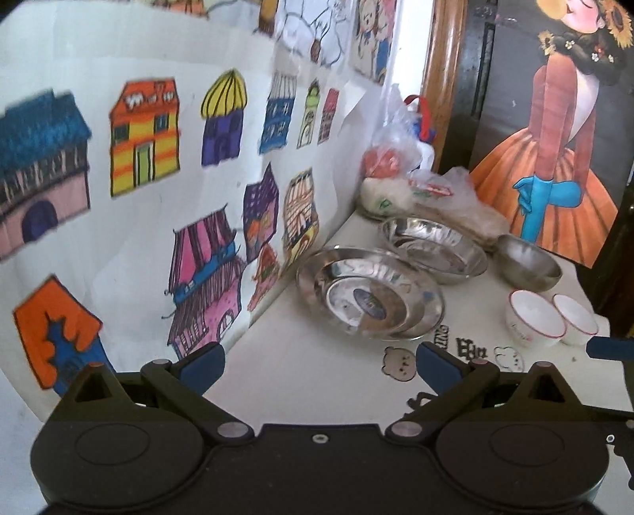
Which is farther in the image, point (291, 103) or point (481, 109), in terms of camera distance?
point (481, 109)

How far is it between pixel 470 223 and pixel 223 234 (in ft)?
1.43

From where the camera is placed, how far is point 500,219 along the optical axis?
48.2 cm

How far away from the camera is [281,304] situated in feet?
0.96

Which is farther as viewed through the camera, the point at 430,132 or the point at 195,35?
the point at 430,132

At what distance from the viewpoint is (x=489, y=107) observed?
665 mm

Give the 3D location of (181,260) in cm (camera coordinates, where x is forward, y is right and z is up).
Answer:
(15.4, -7.7, 0.7)

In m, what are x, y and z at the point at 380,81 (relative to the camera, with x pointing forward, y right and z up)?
(0.458, 0.113, 0.355)

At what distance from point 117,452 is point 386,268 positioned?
344 mm

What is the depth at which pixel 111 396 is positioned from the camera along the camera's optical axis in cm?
6.3

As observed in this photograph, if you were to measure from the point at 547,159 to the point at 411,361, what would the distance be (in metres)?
0.85

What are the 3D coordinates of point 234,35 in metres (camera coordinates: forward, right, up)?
(0.119, -0.047, 0.131)

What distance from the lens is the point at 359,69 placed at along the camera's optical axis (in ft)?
1.09

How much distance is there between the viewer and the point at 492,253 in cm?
47.0

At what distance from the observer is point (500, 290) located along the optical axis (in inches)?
14.90

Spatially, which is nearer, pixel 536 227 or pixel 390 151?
pixel 390 151

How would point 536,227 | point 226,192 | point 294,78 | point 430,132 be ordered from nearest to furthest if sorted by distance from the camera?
point 226,192, point 294,78, point 430,132, point 536,227

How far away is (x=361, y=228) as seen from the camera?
0.47 meters

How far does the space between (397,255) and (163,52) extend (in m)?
0.33

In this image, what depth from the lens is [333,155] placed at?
0.35m

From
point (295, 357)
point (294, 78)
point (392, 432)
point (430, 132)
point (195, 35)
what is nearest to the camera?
point (392, 432)

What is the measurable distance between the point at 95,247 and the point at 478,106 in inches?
36.88

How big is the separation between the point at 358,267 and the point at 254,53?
0.27 metres
